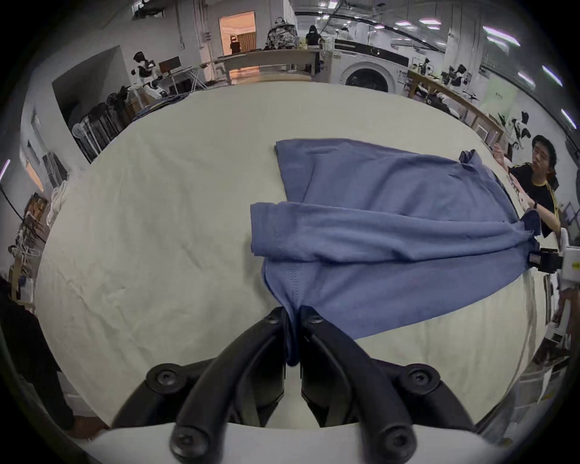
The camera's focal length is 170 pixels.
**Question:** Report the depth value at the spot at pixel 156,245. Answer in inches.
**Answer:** Roughly 6.8 inches.

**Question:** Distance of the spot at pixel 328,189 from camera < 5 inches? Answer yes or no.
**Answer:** no

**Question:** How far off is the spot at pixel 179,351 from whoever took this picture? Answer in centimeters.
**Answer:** Roughly 12.4 centimeters.

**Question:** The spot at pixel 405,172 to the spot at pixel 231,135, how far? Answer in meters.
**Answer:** That's roughly 0.329 meters.

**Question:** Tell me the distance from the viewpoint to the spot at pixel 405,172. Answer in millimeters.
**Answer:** It's 237 millimeters away.

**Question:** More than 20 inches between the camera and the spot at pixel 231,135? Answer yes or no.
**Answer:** no

